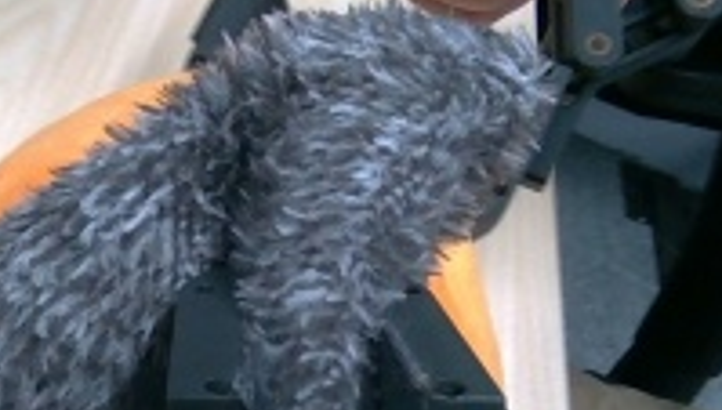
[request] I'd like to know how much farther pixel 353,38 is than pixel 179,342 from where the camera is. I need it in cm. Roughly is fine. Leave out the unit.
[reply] 2
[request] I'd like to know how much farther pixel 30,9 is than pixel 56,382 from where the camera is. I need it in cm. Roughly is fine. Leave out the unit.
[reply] 26
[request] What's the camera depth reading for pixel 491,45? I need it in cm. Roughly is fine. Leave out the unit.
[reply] 11
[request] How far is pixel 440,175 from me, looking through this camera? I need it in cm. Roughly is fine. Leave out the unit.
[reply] 10
